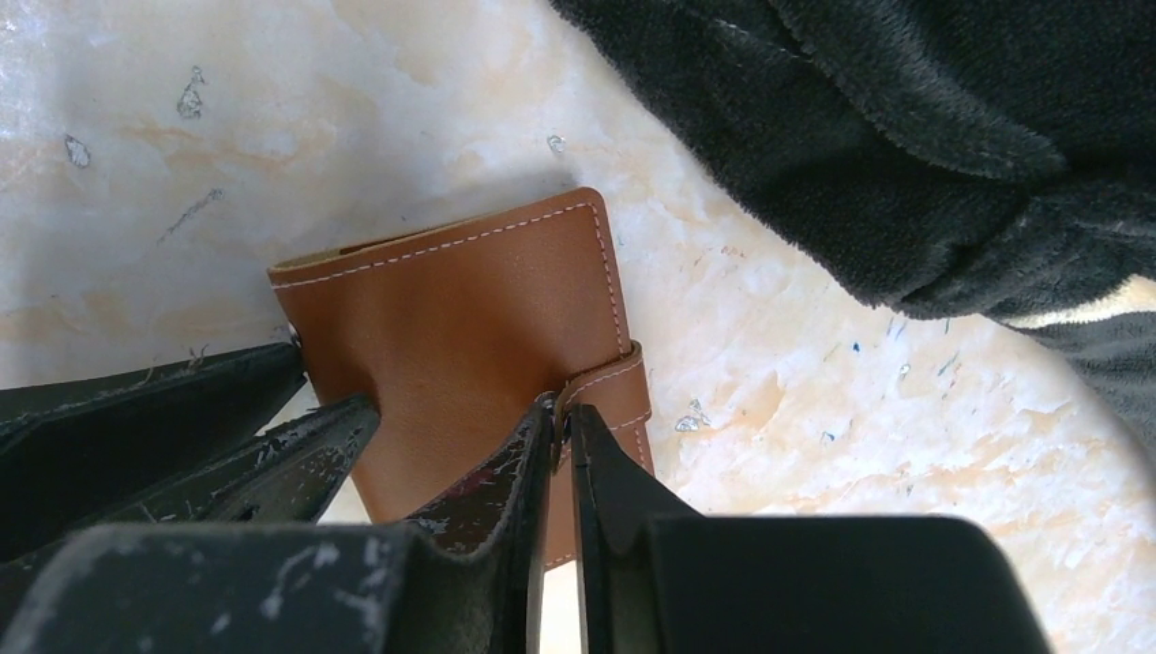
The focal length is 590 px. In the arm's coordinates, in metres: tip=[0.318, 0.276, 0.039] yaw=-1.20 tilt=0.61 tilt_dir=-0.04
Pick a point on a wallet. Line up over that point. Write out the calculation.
Wallet: at (460, 319)
Where the gripper would land: (559, 406)
Error right in the image ≈ -0.024 m
Error up in the image ≈ 0.024 m
Image right, in the arm's axes = (cos(yaw), sin(yaw)) = (cos(-1.20), sin(-1.20)) = (0.362, -0.932)
Image up, in the arm's axes = (-sin(yaw), cos(yaw)) = (0.932, 0.362)
Move = error right · image right + error up · image up = -0.024 · (0.362, -0.932) + 0.024 · (0.932, 0.362) = (0.014, 0.031) m
Goal = tip + move = (0.318, 0.276) + (0.014, 0.031) = (0.332, 0.307) m
Length of the move = √(0.014² + 0.031²) = 0.034 m
Already lined up (within 0.02 m)? 0.034 ≥ 0.02, so no
